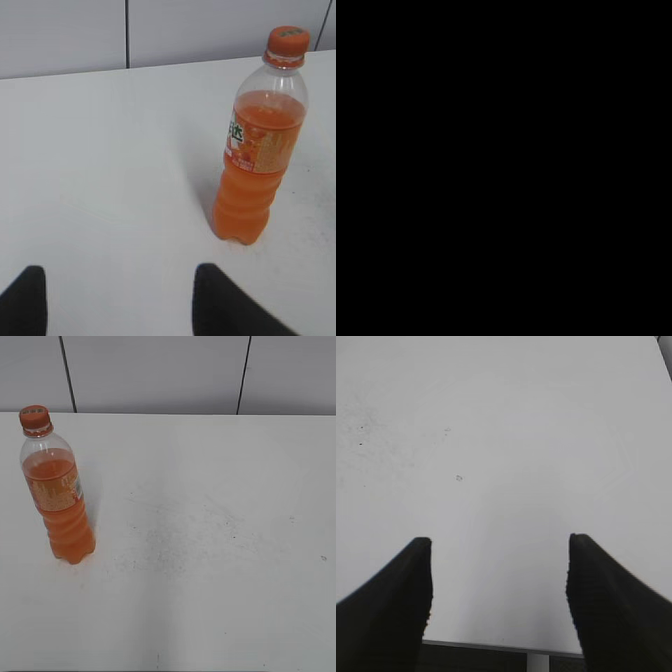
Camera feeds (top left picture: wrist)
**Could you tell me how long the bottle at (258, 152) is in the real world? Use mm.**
Around 221 millimeters, longest side.

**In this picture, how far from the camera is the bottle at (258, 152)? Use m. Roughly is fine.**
It's roughly 0.35 meters from the lens.

